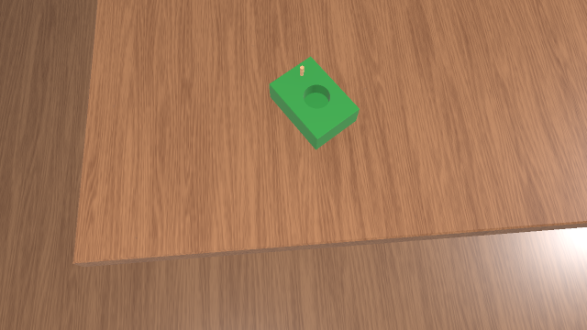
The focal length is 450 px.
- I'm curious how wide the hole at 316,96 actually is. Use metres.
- Roughly 0.030 m
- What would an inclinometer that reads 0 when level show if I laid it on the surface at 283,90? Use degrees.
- Roughly 1°
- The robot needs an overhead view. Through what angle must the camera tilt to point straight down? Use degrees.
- Roughly 21°
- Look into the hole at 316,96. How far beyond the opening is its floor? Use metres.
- Roughly 0.017 m
